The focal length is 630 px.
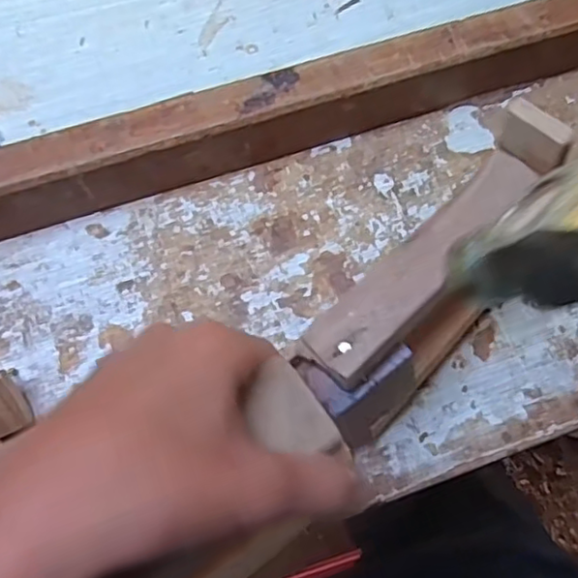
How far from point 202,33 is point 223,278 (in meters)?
0.211

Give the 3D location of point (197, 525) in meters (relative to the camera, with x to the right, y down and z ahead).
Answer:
(-0.024, 0.064, 0.174)

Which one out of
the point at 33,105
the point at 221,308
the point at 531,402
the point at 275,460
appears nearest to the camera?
the point at 275,460

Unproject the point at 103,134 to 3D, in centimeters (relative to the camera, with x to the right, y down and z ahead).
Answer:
(-11.2, -9.4, 39.3)

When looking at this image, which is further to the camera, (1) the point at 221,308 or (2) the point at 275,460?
(1) the point at 221,308

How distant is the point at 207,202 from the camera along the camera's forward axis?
42.3 centimetres

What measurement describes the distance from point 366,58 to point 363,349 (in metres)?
0.223

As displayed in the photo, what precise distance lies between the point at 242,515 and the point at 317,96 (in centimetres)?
28.6

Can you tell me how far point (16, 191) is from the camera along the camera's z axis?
0.392 meters

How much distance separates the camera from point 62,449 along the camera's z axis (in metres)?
0.169

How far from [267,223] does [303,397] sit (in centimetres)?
21.1

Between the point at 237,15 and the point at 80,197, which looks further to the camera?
the point at 237,15

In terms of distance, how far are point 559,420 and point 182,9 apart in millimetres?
409

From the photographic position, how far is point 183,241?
412 millimetres

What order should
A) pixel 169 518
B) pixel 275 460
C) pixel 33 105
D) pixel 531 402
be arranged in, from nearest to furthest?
pixel 169 518 → pixel 275 460 → pixel 531 402 → pixel 33 105

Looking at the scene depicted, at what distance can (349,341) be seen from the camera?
27.3 cm

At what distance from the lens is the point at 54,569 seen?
15.5 cm

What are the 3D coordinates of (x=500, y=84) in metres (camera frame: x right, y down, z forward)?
(0.151, -0.145, 0.434)

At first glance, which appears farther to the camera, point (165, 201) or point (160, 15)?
point (160, 15)

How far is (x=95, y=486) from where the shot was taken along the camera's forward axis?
0.167 meters

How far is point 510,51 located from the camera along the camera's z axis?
41.4 cm

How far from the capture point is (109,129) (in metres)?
0.394

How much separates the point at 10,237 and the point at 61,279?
0.049 metres
